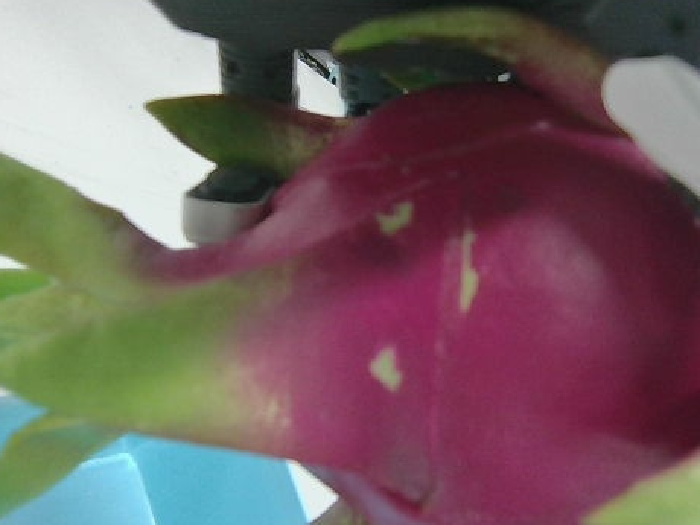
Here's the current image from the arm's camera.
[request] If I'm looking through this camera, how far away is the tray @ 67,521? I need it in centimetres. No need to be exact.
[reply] approximately 40 centimetres
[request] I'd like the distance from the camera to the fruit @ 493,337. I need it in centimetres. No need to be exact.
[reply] approximately 9 centimetres
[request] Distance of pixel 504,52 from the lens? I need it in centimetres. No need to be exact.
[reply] approximately 9 centimetres
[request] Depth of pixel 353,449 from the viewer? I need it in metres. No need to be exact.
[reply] approximately 0.10 metres
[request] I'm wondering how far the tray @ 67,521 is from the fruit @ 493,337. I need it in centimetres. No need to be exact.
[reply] approximately 38 centimetres
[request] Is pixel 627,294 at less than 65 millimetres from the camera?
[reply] no
